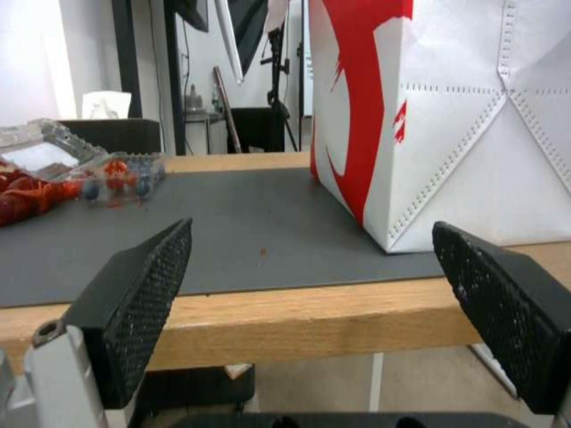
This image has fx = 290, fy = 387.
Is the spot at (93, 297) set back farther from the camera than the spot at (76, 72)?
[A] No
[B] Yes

A

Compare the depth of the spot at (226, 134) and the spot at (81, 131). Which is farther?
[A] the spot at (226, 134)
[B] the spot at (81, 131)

A

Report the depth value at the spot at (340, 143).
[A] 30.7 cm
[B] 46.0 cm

A

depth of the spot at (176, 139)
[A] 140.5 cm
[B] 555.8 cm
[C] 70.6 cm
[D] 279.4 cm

A

